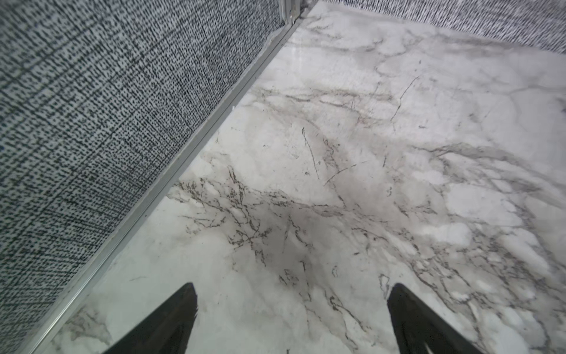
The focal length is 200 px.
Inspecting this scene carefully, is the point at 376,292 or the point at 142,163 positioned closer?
the point at 376,292

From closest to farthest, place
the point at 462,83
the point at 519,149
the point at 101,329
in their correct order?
the point at 101,329
the point at 519,149
the point at 462,83

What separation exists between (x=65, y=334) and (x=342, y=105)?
31.3cm

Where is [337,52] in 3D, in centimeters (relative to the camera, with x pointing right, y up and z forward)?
(6.3, 16.6, 27.1)

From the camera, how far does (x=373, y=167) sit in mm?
196

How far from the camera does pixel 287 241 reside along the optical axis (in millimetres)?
171

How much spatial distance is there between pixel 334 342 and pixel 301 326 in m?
0.025

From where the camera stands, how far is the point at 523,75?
0.778 ft

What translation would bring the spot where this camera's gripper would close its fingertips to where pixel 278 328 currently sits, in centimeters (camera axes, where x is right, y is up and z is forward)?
(-0.9, -5.0, 5.2)

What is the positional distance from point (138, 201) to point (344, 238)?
249 mm

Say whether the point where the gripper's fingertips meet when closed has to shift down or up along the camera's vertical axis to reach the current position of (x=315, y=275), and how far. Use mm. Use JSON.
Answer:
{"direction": "down", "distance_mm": 20}

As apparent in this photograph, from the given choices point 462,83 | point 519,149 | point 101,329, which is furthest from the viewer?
point 462,83

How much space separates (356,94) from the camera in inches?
9.36

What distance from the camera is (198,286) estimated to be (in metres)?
0.160

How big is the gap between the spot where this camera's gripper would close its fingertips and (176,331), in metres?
0.048

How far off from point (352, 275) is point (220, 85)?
11.84 inches

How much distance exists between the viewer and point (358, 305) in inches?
5.87

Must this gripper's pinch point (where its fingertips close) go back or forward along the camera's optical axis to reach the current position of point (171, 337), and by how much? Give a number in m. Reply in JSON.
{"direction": "back", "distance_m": 0.017}

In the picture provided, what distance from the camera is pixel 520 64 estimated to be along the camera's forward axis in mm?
245

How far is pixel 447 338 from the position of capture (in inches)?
2.48

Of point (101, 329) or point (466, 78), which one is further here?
point (466, 78)

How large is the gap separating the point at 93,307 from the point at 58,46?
188 millimetres

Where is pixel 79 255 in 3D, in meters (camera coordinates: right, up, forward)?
(-0.225, -0.072, 0.210)

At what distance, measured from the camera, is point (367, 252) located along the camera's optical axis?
0.164 metres

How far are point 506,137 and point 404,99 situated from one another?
10.4cm

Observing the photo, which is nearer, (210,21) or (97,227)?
(97,227)

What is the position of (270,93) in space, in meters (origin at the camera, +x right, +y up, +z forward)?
(-0.026, 0.101, 0.244)
